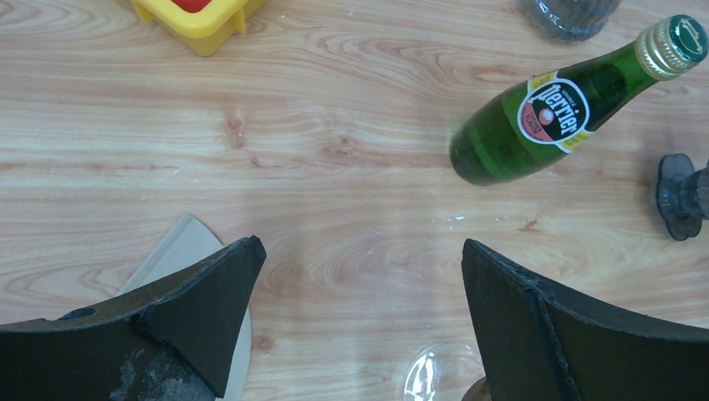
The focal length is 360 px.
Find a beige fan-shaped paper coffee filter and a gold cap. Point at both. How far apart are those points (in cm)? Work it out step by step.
Beige fan-shaped paper coffee filter: pixel (180, 251), depth: about 26.9 cm
Gold cap: pixel (662, 52), depth: about 16.9 cm
Offset in the image plane: about 29.8 cm
Depth offset = 26.9 - 16.9 = 10.0 cm
Total distance = sqrt(offset in the image plane^2 + depth offset^2) = sqrt(29.8^2 + 10.0^2) = 31.4 cm
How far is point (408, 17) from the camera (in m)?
0.357
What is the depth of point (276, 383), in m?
0.269
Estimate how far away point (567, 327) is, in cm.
7.4
